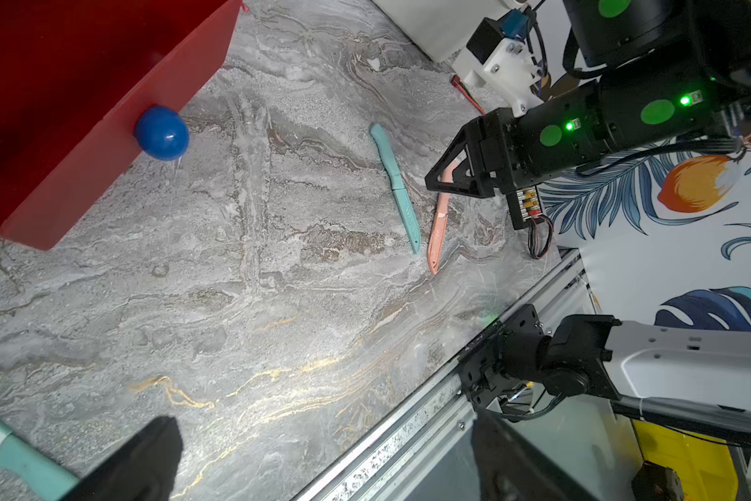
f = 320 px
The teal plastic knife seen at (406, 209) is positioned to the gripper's right.
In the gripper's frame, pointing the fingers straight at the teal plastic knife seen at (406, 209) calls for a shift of 4.1 inches to the right and 2.0 inches down.
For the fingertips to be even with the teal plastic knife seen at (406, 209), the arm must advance 13.5 inches.
